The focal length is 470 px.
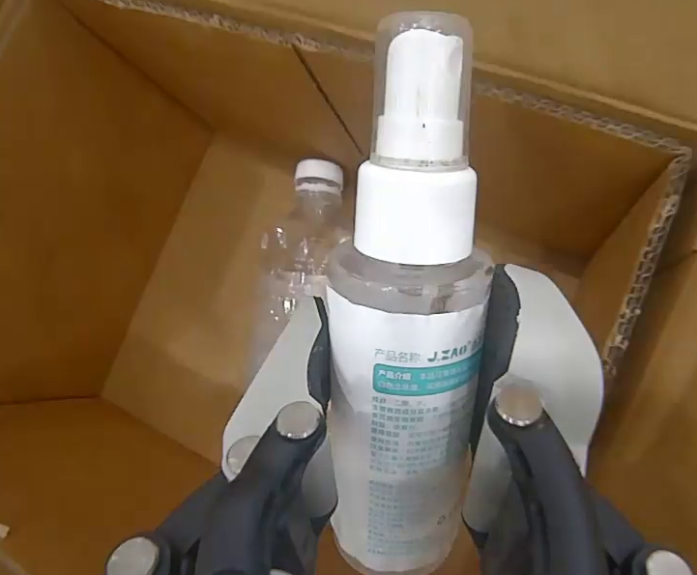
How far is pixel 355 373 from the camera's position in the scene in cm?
10.0

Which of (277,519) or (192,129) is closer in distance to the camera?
(277,519)

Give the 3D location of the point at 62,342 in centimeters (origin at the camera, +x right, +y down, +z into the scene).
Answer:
(-18.7, 3.6, 32.1)

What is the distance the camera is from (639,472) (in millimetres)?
103

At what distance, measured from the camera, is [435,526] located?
0.117m

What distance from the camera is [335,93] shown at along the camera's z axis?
0.668ft

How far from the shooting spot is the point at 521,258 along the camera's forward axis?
27.8cm

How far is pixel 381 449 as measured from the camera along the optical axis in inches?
4.04

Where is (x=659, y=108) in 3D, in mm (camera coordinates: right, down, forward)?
(88, -52, 122)

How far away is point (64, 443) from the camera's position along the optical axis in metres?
0.283

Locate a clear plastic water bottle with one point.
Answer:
[291, 240]

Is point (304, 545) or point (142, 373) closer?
point (304, 545)

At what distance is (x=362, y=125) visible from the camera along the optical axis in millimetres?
222

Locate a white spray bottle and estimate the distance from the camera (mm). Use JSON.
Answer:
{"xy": [410, 298], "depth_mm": 89}

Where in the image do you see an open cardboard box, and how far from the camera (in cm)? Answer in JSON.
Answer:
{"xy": [51, 252], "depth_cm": 29.3}

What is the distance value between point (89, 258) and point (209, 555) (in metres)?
0.297

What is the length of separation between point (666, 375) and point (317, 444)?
0.091m

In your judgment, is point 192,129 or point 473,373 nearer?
point 473,373

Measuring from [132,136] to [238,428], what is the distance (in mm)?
277

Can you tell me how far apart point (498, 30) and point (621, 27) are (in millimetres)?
35
